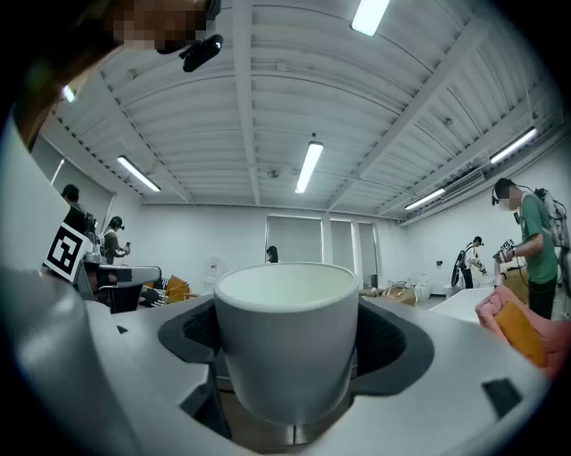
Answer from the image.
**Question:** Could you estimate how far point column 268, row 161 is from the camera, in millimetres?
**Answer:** Roughly 2446 millimetres.

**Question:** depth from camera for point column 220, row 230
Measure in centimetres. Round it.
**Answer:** Around 360 centimetres.

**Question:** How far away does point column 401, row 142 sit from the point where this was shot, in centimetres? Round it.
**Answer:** About 167 centimetres.

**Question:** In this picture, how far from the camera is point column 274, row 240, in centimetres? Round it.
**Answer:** Depth: 390 centimetres.

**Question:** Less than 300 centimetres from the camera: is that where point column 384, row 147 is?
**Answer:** yes

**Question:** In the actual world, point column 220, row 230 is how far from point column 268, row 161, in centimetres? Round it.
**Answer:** Around 234 centimetres.

